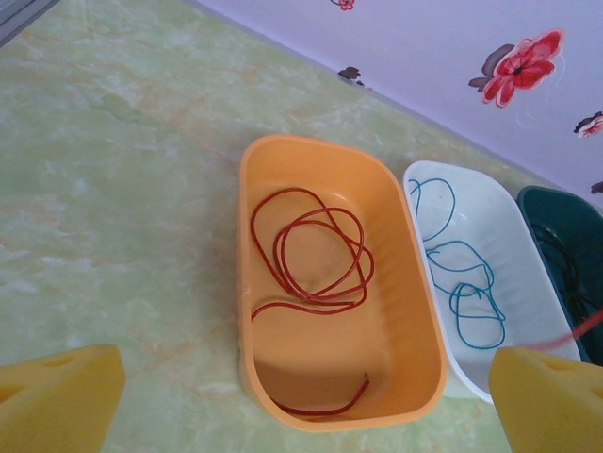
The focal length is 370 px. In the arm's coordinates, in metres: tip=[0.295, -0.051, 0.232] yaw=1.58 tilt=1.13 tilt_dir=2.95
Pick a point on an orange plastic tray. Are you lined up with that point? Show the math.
Orange plastic tray: pixel (304, 360)
Going straight down, the gripper lands at: (188, 419)
Offset right in the image ≈ 0.086 m
Offset up in the image ≈ 0.048 m
Image right, in the arm's axes = (cos(yaw), sin(yaw)) = (cos(1.58), sin(1.58)) = (-0.009, 1.000)
Image up, in the arm's axes = (-sin(yaw), cos(yaw)) = (-1.000, -0.009)
Move = offset right × image right + offset up × image up = 0.086 × (-0.009, 1.000) + 0.048 × (-1.000, -0.009) = (-0.049, 0.086) m
New position = tip + move = (0.295, -0.051) + (-0.049, 0.086) = (0.246, 0.035) m
Length of the move = √((-0.049)² + 0.086²) = 0.099 m
Lined up (within 0.02 m)? 0.099 ≥ 0.02, so no
